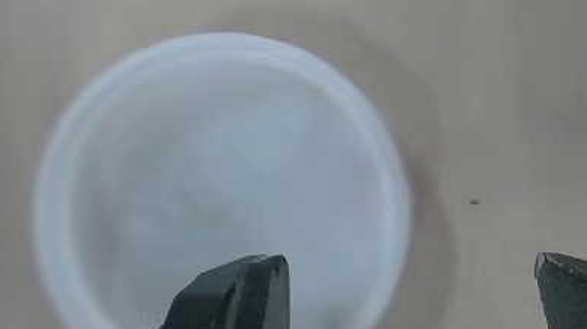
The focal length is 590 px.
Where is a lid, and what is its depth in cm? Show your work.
Pixel: (220, 194)
Edges: (35, 180), (410, 232)
Apparent span = sqrt((410 - 35)**2 + (232 - 180)**2) = 379 px
Physical span ~ 7.4 cm
Depth = focal length * physical span / apparent span = 590 * 7.4 / 379 = 11.5 cm
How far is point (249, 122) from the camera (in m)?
0.116
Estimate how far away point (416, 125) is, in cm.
11.7
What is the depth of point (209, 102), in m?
0.115
